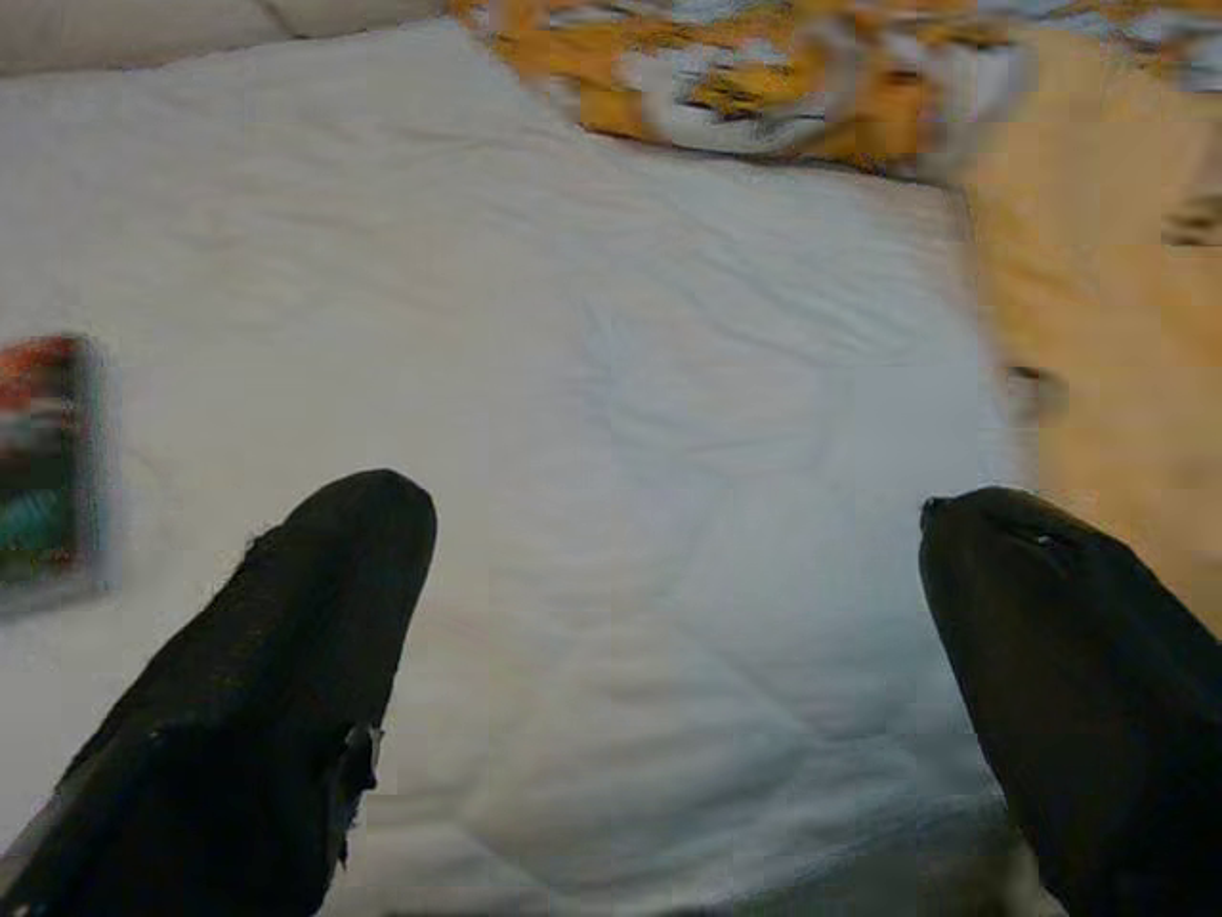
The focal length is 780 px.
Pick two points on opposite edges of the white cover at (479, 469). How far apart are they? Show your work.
Real size: about 44.7 cm
Edge pixels: (107, 469), (1014, 469)
Size in pixels = 1014 - 107 = 907 px
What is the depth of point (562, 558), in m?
0.347
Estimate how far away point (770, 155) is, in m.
0.654
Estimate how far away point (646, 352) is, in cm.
45.7
